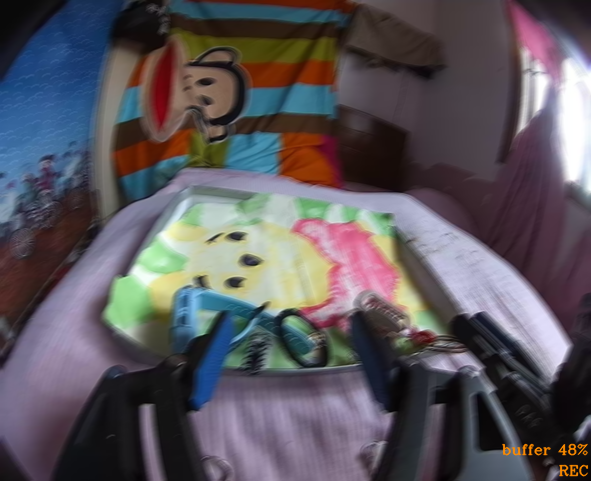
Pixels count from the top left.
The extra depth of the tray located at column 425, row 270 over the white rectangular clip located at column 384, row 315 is 123 millimetres.
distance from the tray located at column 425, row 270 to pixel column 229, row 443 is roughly 318 millimetres
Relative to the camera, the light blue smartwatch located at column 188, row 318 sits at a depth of 125 millimetres.
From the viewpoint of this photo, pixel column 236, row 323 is 176 millimetres away.
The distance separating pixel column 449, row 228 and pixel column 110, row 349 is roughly 606 millimetres.
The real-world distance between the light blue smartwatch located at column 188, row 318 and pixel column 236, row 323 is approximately 56 millimetres.
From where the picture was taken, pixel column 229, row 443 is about 102 millimetres away.
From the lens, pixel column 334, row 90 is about 1185 millimetres away.
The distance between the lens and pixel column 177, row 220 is 254 millimetres.
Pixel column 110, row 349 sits 113 millimetres from the camera.
